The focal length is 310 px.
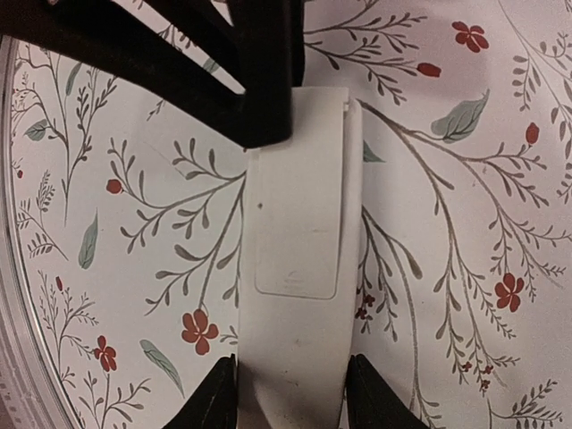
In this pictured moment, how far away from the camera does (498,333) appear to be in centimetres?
9.0

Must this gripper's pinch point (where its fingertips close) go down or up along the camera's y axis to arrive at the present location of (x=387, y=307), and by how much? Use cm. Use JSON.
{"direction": "up", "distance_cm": 2.0}

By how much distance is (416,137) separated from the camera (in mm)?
102

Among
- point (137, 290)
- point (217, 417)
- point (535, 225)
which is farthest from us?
point (137, 290)

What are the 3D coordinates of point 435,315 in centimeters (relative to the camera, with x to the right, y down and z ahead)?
(5.3, 3.7, 9.6)

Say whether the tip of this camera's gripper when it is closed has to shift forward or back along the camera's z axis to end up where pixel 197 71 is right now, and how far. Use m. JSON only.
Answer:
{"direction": "back", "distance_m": 0.026}

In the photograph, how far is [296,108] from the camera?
3.45 inches

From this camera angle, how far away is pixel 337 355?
0.272ft

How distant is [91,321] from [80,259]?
0.03m

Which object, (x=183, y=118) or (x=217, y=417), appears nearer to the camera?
(x=217, y=417)

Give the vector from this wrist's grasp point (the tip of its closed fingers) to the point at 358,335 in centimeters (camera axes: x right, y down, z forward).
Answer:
(2.4, -0.9, 0.9)

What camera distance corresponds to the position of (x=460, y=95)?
9.9 centimetres

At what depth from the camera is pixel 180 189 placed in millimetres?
121

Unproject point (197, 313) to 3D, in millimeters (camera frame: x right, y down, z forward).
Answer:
(-37, 41, 116)

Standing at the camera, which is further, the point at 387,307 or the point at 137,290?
the point at 137,290

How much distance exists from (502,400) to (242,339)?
0.353 ft

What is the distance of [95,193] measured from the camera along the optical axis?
0.13m

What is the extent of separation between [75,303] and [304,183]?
0.457 ft

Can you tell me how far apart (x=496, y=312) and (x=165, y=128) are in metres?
0.15

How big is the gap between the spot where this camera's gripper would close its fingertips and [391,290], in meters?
0.04

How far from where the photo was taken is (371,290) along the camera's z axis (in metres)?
0.10

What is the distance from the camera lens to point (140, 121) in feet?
0.42

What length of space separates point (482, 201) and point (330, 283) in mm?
64

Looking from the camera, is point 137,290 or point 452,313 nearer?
point 452,313

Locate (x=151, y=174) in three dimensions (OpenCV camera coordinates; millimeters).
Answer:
(-60, -17, 125)

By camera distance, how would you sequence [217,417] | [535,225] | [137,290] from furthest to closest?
[137,290], [535,225], [217,417]

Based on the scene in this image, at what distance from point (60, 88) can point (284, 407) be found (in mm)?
215
